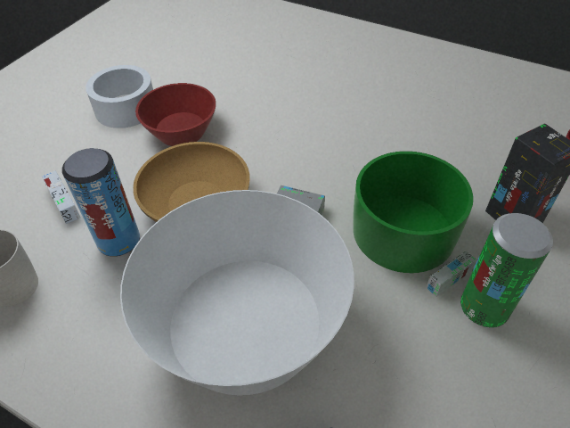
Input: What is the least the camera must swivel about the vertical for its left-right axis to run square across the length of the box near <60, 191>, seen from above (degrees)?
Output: 33
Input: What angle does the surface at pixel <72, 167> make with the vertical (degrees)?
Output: 90
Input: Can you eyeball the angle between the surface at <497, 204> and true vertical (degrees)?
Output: 0
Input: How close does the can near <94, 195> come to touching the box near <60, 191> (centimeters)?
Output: 4.3
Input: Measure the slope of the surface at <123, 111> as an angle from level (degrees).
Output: 90
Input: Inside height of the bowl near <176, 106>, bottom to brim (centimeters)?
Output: 3.8
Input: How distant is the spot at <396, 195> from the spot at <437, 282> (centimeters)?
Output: 15.4
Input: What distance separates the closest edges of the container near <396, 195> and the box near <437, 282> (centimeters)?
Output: 1.1
